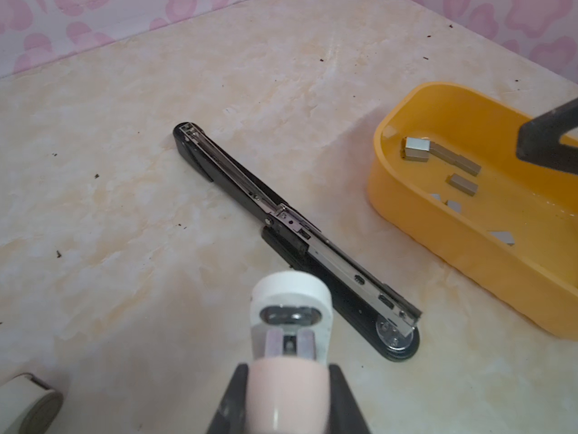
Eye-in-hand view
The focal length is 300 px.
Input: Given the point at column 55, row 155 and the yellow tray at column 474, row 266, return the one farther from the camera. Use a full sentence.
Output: Comparing how far the point at column 55, row 155 and the yellow tray at column 474, row 266 are from the camera, the farther is the point at column 55, row 155.
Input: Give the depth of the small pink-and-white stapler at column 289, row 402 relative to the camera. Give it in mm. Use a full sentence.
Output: Along the camera's viewing axis, the small pink-and-white stapler at column 289, row 402 is 71 millimetres out.
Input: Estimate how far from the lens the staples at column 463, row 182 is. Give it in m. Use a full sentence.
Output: From the viewpoint of this photo, the staples at column 463, row 182 is 0.326 metres away.
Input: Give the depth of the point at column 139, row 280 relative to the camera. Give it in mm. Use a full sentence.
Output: The point at column 139, row 280 sits 252 millimetres from the camera.
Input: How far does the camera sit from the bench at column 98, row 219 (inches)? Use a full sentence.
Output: The z-distance from the camera to the bench at column 98, row 219 is 10.9 inches.
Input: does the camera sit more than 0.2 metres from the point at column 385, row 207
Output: yes
